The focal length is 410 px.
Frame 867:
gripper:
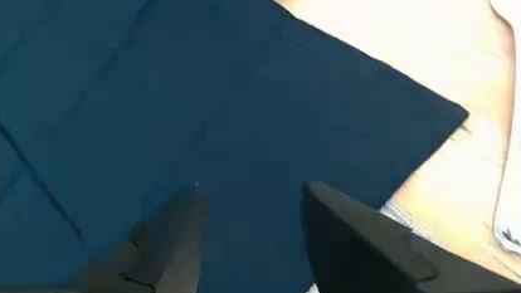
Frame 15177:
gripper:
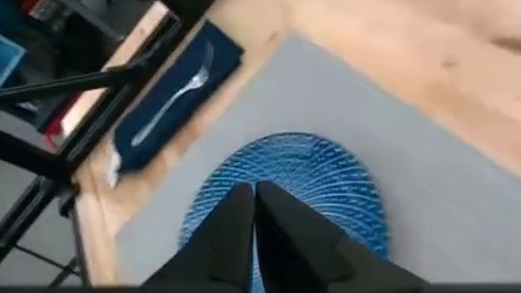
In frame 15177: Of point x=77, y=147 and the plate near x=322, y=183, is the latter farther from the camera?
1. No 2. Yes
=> 1
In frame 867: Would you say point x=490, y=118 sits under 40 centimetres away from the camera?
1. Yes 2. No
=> 1
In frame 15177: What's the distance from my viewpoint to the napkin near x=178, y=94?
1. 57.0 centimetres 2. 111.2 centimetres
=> 1
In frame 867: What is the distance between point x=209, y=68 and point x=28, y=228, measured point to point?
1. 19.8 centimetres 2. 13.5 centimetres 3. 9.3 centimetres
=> 1
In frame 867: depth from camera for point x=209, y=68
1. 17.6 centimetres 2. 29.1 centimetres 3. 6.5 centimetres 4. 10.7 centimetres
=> 2
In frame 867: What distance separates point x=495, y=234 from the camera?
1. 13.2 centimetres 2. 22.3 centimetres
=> 2
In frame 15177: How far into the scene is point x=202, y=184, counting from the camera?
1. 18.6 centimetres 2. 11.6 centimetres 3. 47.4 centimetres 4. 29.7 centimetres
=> 3
